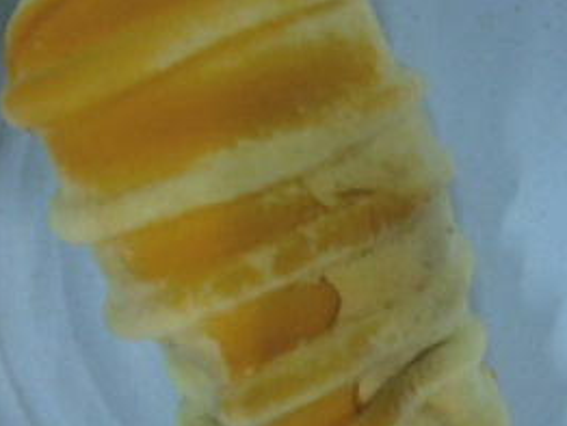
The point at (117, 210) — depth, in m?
About 0.169 m from the camera.
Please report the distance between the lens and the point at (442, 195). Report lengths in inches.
Close to 7.2 in.
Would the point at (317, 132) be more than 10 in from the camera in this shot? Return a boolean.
False
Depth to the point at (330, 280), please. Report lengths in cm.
17.1 cm, roughly.
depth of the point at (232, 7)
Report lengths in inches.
6.3 in or so.
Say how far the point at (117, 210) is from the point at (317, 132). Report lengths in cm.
Straight line: 3.5 cm.
